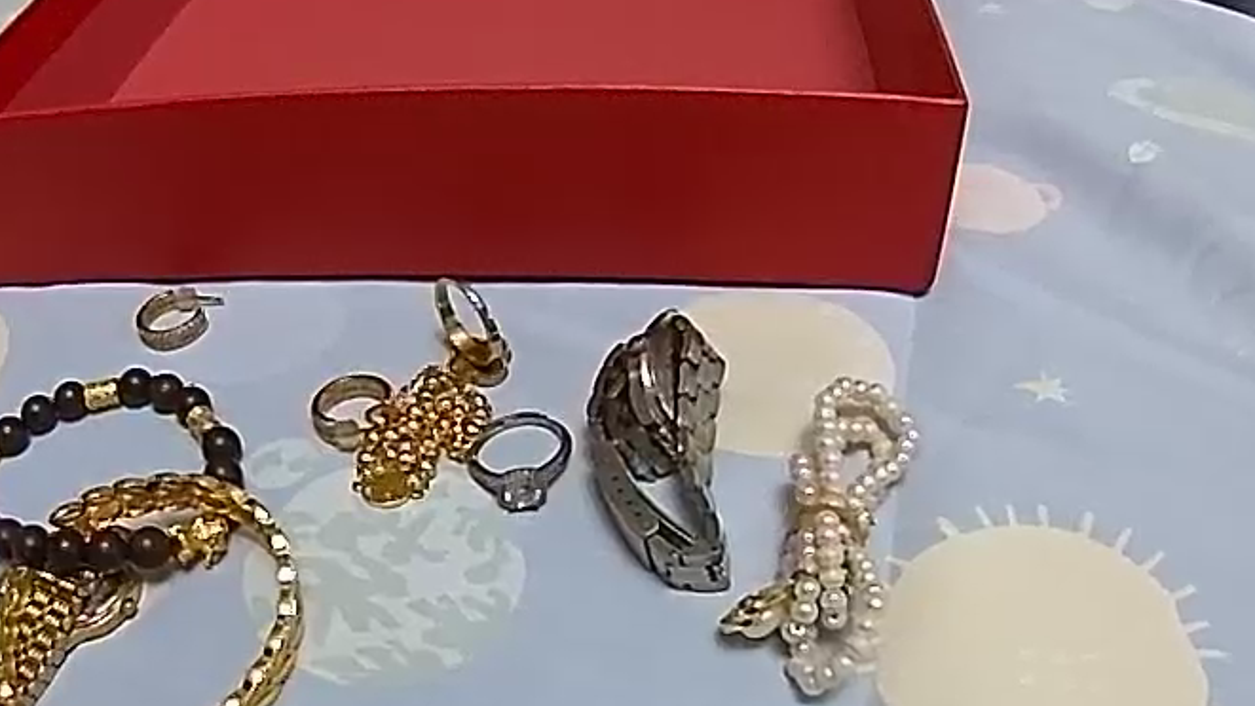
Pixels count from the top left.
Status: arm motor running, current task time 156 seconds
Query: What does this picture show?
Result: It shows assorted jewellery, including rings, bracelets and a string of pearls, laid out on a light blue patterned cloth in front of a red box.
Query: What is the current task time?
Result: The current task time is 156 seconds.
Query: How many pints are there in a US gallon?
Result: Eight pints.
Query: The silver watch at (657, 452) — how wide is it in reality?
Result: It's about 0.023 m across.
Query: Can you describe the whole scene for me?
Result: An open red box sits at the back on a pale blue fabric printed with stars, planets and other shapes. In front of it are several rings, gold-coloured jewellery, a dark beaded bracelet, a silver metal watch and a bundle of white pearl-like beads.
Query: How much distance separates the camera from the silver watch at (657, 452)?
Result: I'd estimate 0.217 m.
